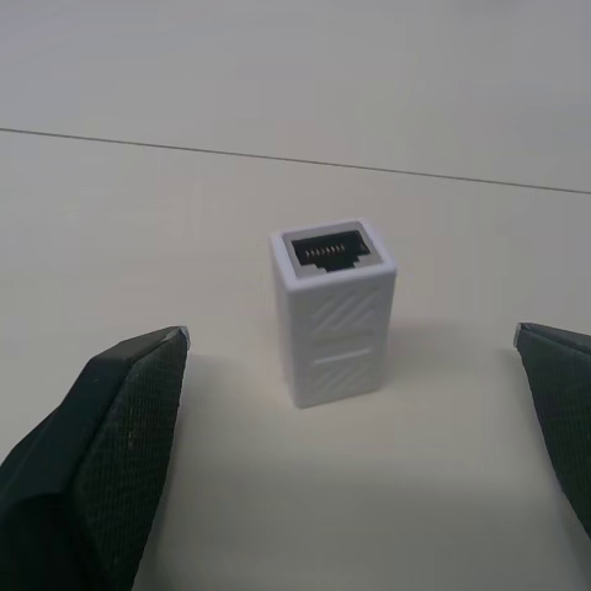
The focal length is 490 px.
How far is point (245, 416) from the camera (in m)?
0.10
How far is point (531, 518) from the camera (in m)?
0.09
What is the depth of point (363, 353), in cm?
9.3
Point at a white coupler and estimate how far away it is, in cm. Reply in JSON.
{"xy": [334, 314], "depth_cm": 8.6}
